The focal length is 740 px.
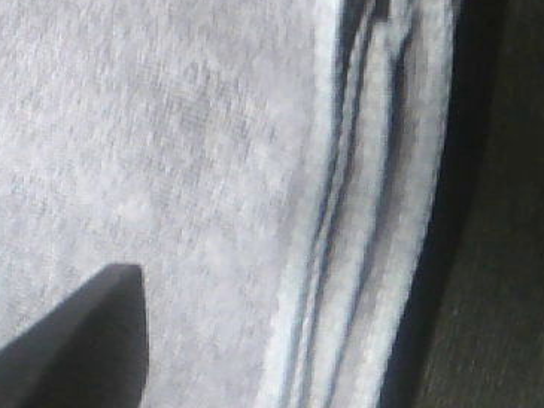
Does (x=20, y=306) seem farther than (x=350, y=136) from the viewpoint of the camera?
Yes

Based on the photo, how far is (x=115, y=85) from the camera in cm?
16.7

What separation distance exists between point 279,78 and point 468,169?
43mm

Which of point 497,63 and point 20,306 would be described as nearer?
point 497,63

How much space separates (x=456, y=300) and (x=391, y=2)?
66 millimetres

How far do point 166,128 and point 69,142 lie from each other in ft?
0.10

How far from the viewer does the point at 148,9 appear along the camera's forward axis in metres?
0.15

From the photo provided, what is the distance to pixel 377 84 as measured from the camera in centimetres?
13.6

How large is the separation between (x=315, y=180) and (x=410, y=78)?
0.091 ft

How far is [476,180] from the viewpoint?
150 mm

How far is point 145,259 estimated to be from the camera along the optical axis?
0.575ft

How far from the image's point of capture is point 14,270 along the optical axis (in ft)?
0.65

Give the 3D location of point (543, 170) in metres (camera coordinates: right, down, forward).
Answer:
(0.053, -0.006, 0.142)

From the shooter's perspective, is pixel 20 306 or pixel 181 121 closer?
pixel 181 121

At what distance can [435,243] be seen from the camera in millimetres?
159

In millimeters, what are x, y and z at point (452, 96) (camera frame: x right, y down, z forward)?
(37, -22, 148)

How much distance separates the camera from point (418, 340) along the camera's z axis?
16.7 centimetres

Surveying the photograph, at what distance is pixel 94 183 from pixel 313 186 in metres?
0.06

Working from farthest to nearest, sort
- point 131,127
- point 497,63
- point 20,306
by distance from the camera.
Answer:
1. point 20,306
2. point 131,127
3. point 497,63

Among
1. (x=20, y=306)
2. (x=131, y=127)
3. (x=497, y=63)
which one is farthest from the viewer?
(x=20, y=306)

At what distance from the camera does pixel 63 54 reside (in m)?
0.17

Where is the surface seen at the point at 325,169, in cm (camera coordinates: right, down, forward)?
(1.0, -0.7, 14.5)

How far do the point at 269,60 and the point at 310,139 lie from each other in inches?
0.68
